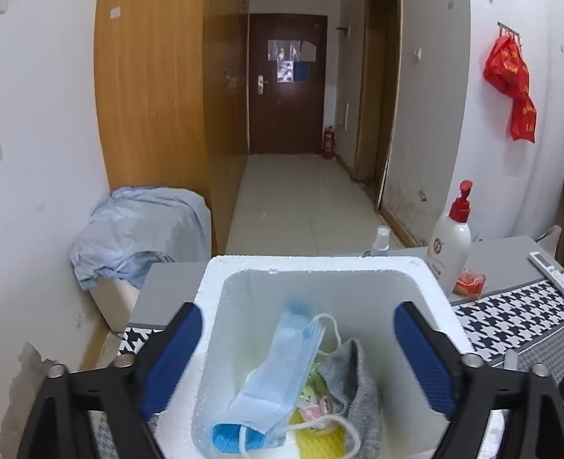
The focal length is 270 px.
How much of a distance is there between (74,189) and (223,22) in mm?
1305

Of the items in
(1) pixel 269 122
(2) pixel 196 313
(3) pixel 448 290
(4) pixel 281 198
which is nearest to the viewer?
(2) pixel 196 313

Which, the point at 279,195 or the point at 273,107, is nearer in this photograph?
the point at 279,195

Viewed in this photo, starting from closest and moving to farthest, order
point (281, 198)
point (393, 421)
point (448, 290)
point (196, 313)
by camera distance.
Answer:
point (196, 313) < point (393, 421) < point (448, 290) < point (281, 198)

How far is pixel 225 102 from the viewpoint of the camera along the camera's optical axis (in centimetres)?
166.6

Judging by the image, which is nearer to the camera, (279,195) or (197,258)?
(197,258)

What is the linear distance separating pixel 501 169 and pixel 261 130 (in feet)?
9.955

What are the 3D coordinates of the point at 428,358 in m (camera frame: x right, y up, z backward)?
(0.049, -0.044, -0.074)

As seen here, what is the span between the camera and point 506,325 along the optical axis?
11.75 inches

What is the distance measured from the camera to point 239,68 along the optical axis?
2.409 metres

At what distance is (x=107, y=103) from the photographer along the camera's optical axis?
1.023 m

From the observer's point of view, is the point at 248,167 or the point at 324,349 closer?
the point at 324,349

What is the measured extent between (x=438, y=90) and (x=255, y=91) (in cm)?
263.3

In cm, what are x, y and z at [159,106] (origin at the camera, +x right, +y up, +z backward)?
(-57.9, 56.7, -107.4)

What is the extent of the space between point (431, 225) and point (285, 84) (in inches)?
108.86

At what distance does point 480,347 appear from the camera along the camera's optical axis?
27.8 centimetres

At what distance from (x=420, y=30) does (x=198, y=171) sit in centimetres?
164.2

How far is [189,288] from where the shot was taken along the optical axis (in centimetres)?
40.3

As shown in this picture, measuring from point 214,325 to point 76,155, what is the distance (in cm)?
124.5

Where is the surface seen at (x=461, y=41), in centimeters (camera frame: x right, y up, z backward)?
(89.9, 97.4, -89.6)

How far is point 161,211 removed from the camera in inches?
44.00

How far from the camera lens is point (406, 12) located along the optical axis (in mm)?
1312

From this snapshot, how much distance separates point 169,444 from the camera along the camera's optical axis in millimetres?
87
